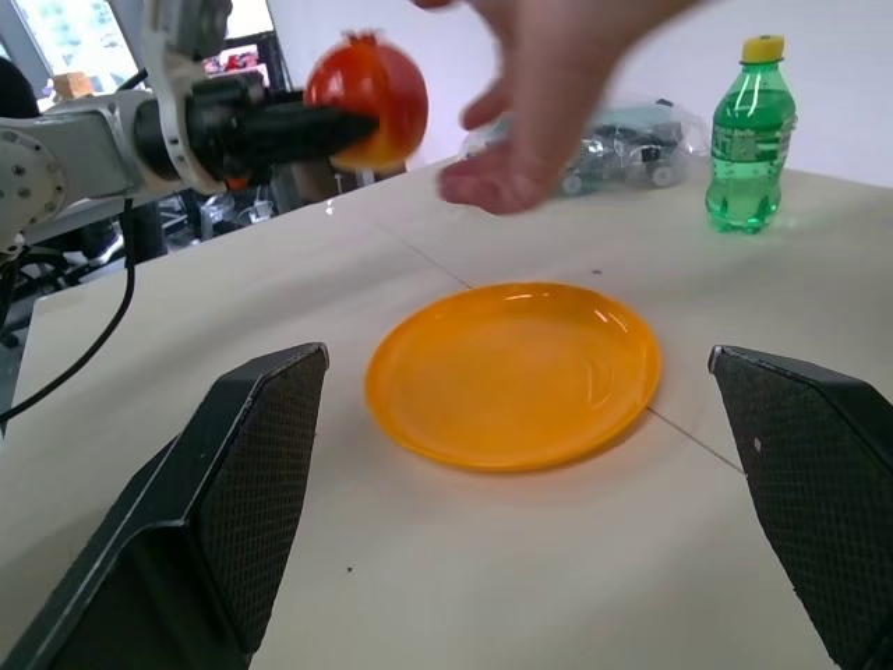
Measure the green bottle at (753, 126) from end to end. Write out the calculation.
Real size ~ 16.6 cm
Edges: (743, 231), (762, 36)
Apparent size = sqrt((762 - 743)**2 + (231 - 36)**2) = 196 px
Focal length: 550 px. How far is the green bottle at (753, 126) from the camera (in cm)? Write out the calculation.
Depth = focal length * real size / apparent size = 550 * 16.6 / 196 = 46.6 cm
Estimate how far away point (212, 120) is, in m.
0.30
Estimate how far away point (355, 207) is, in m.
0.78
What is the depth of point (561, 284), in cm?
44.5
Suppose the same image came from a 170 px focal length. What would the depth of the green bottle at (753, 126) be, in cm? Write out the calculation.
Depth = focal length * real size / apparent size = 170 * 16.6 / 196 = 14.4 cm
